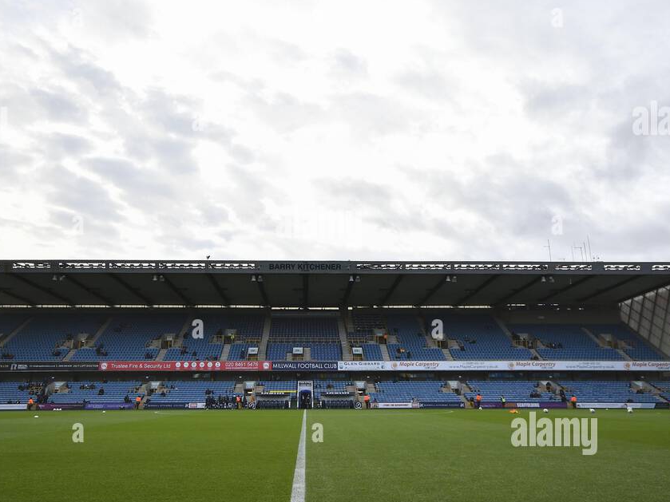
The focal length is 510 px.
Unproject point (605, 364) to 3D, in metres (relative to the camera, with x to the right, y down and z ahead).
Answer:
(25.39, 10.75, 48.39)

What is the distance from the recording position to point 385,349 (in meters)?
50.9

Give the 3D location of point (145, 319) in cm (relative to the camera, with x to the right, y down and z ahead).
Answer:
(-2064, 755, 5448)

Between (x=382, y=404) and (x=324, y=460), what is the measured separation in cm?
3457

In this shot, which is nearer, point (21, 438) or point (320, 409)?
point (21, 438)

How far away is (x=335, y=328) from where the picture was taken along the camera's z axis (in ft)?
180

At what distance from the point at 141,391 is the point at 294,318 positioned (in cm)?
1802

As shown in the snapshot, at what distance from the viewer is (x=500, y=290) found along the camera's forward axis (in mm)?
50700

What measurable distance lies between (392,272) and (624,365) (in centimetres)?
2437

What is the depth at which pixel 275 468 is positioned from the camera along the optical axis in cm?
858

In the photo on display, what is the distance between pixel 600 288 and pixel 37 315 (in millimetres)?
58446

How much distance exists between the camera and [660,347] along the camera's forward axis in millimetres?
51113

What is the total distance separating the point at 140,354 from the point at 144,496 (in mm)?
45829

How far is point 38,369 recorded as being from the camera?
45.3m

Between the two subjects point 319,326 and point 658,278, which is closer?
point 658,278

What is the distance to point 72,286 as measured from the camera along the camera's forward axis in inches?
1861

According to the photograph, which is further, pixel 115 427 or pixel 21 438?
pixel 115 427

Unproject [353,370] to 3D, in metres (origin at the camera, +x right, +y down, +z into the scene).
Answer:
(1.69, 11.40, 47.83)

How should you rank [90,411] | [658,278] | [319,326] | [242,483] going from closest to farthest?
[242,483], [90,411], [658,278], [319,326]

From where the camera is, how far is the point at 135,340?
50.6m

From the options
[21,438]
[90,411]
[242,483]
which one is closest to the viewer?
[242,483]

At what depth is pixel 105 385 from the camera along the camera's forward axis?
4558 cm

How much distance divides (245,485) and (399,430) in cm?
1194
